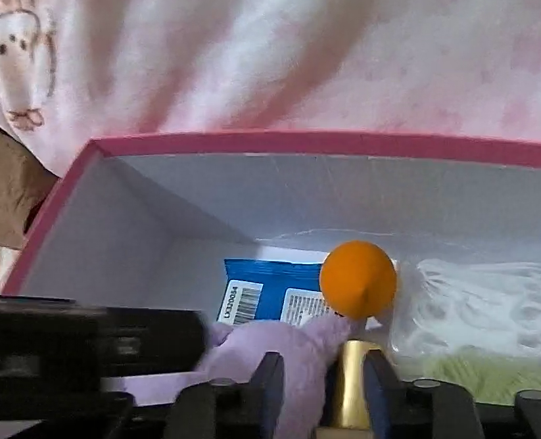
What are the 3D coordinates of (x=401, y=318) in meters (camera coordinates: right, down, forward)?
(0.067, 0.051, 0.243)

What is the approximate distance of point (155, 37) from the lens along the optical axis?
0.851 ft

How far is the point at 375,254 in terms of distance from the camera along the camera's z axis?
239 millimetres

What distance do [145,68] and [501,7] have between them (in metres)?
0.195

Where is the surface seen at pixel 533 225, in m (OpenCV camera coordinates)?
(0.126, 0.001, 0.212)

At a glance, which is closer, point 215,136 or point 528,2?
point 528,2

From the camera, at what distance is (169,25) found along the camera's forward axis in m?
0.252

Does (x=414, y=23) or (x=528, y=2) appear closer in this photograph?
(x=528, y=2)

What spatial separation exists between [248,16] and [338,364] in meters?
0.181

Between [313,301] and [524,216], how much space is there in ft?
0.402

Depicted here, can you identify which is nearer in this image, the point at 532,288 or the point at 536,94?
the point at 536,94

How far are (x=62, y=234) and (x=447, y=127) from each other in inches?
8.67

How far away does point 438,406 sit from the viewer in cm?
8.6

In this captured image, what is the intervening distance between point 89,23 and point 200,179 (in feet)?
0.387

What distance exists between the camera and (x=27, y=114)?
0.326 metres

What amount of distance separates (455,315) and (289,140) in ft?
0.390

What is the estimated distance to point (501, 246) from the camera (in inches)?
9.17

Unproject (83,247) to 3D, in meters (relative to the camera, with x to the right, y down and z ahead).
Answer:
(-0.115, 0.016, 0.286)

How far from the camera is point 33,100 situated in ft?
1.040

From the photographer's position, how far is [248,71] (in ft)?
0.819

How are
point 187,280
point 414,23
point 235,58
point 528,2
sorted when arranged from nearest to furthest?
point 528,2 → point 414,23 → point 235,58 → point 187,280

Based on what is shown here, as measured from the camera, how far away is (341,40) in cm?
22.2

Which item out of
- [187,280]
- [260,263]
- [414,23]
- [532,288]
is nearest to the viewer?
[414,23]
